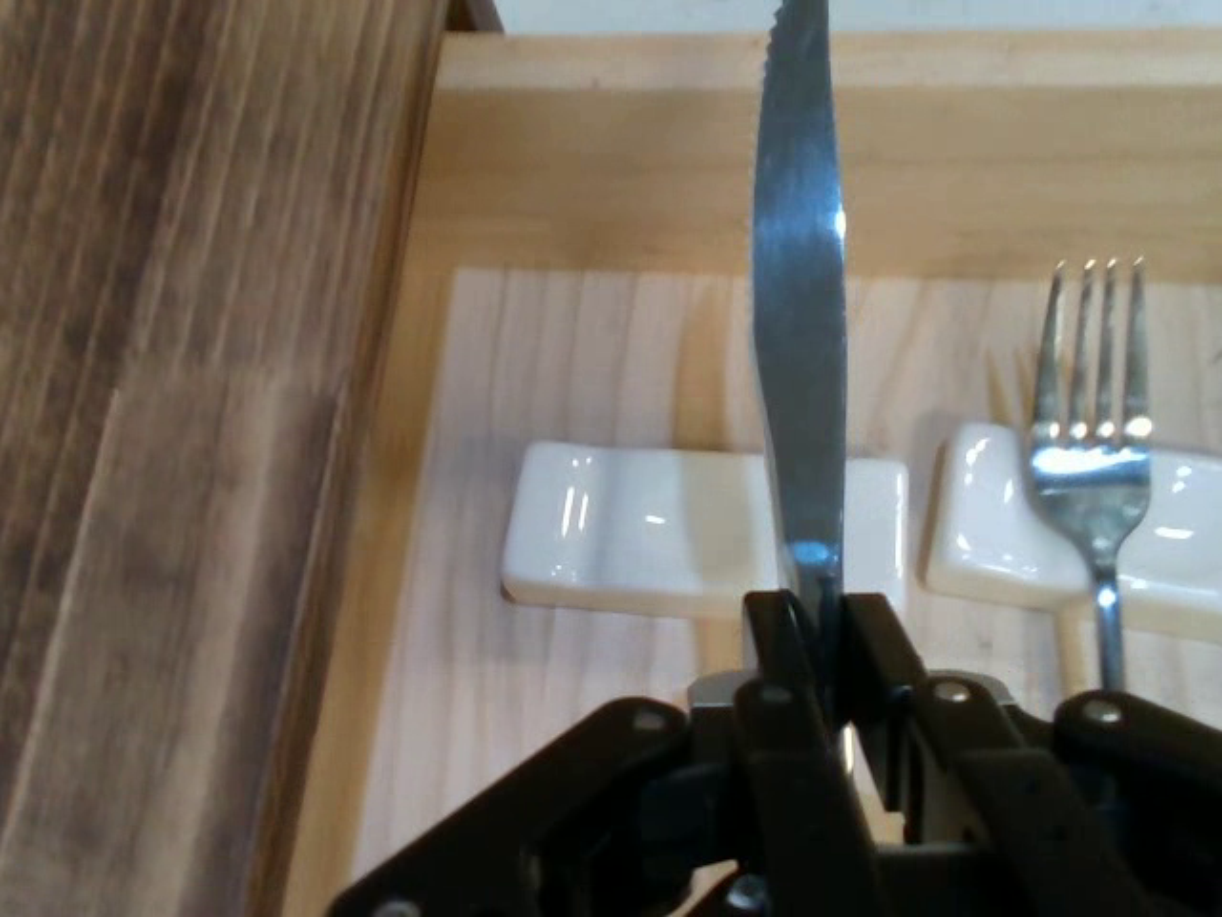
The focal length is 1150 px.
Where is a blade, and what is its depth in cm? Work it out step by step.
Position in the image: (799, 214)
Edges: (755, 341), (844, 341)
Span in pixels = 844 - 755 = 89 px
True span ≈ 1.3 cm
Distance = focal length · true span / span in pixels = 1150 · 1.3 / 89 = 16.8 cm
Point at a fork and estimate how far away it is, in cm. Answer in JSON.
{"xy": [1089, 463], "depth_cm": 28.0}
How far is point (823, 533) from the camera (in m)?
0.178
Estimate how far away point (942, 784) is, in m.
0.120
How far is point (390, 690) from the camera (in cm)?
31.9
